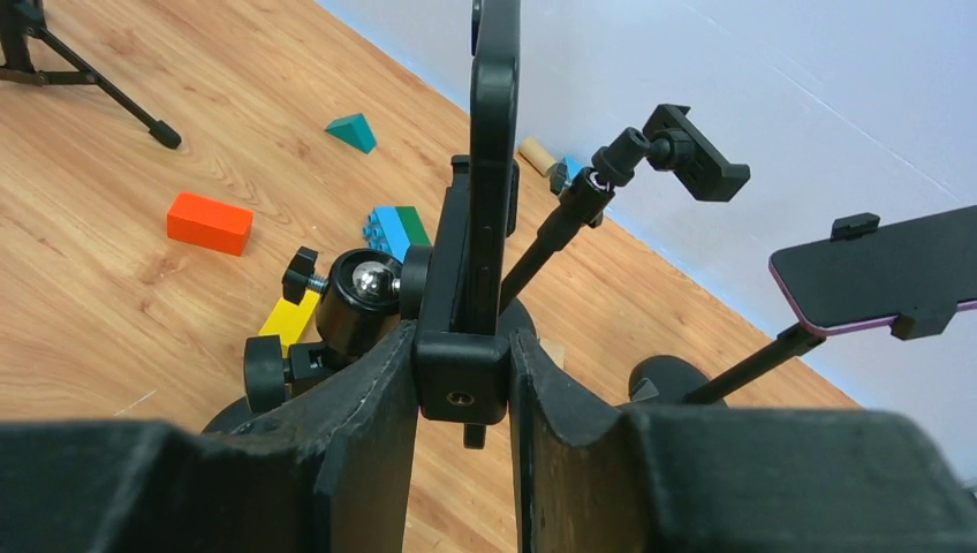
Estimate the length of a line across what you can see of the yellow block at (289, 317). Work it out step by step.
Actual span ≈ 2.5 cm
Edges: (274, 308), (306, 327)
Apparent span = √((306 − 274)² + (327 − 308)²) = 37 px
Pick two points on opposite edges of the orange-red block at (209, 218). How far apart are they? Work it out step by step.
Actual span ≈ 3.4 cm
Edges: (202, 245), (215, 200)
Apparent span = √((215 − 202)² + (245 − 200)²) = 47 px
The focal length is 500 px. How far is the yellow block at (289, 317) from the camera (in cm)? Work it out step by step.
Distance from the camera = focal length × actual span / apparent span = 500 × 2.5 / 37 = 33.8 cm
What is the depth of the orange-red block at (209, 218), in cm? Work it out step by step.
Distance from the camera = focal length × actual span / apparent span = 500 × 3.4 / 47 = 36.2 cm
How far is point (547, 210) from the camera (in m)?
0.585
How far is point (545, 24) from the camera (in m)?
0.557
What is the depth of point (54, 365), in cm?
27.3
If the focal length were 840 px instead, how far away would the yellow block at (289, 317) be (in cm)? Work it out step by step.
Distance from the camera = focal length × actual span / apparent span = 840 × 2.5 / 37 = 56.8 cm
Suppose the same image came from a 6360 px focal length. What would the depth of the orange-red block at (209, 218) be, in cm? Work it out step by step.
Distance from the camera = focal length × actual span / apparent span = 6360 × 3.4 / 47 = 460.1 cm
